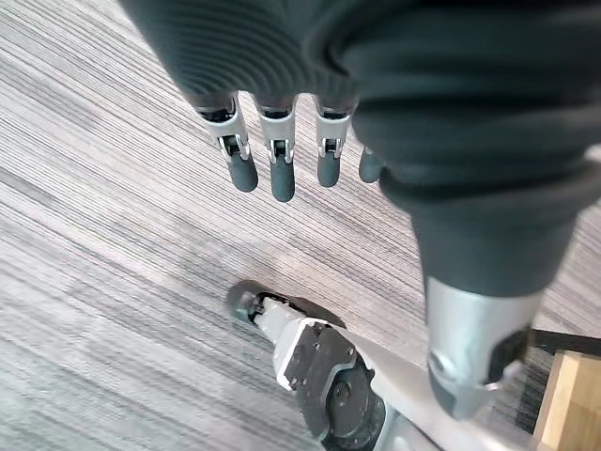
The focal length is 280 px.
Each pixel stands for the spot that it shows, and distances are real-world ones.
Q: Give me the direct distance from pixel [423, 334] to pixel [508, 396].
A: about 17.3 centimetres
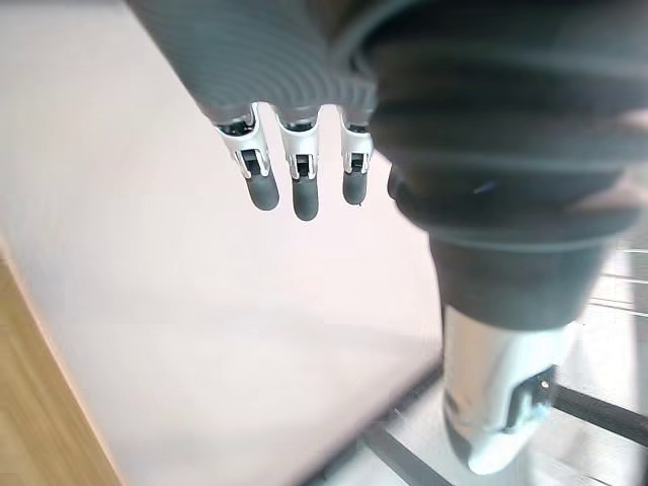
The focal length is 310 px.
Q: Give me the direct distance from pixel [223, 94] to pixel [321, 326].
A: about 39.6 centimetres
